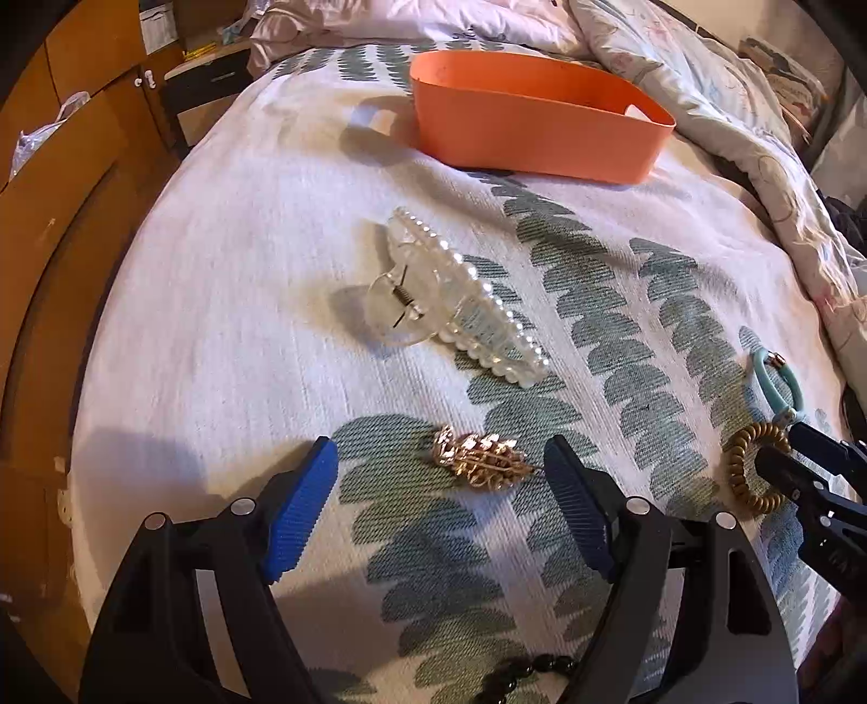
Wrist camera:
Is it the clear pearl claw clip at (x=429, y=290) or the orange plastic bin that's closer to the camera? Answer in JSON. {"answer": "clear pearl claw clip"}
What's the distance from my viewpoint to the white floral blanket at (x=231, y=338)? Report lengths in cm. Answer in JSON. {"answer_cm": 12.9}
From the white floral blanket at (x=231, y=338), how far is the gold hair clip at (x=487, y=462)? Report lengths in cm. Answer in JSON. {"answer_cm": 12.1}
